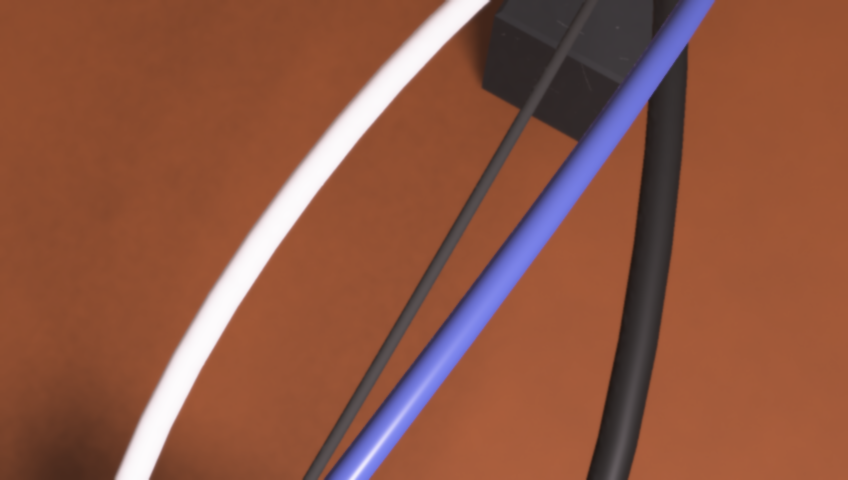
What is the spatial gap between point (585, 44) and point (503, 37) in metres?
0.04

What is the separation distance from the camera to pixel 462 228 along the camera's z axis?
32.2cm

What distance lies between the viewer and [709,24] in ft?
1.89

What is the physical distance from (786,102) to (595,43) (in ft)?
0.43

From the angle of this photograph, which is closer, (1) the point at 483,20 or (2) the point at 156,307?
(2) the point at 156,307

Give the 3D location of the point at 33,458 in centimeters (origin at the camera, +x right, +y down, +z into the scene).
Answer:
(-16.7, 9.3, 51.6)

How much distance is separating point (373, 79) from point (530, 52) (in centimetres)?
16.2

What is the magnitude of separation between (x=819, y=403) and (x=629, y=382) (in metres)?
0.24

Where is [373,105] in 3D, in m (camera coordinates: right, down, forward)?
(-0.015, -0.039, 0.348)

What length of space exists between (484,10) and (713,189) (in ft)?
0.45

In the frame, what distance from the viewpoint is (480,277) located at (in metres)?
0.22

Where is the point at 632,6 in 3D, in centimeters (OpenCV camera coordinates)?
(8.4, -9.4, 48.7)

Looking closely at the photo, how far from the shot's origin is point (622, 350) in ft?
1.07

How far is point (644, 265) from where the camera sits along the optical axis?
1.083 feet

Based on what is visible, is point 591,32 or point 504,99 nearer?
point 591,32

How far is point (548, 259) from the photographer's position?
0.54 m

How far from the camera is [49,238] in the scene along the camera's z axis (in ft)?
1.77

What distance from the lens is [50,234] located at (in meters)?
0.54

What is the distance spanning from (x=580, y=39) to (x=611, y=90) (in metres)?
0.03

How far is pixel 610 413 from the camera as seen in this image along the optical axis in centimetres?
32.3

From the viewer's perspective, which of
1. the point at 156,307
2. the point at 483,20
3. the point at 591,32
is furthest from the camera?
the point at 483,20

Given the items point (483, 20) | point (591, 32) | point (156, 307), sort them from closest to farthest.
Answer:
point (591, 32), point (156, 307), point (483, 20)
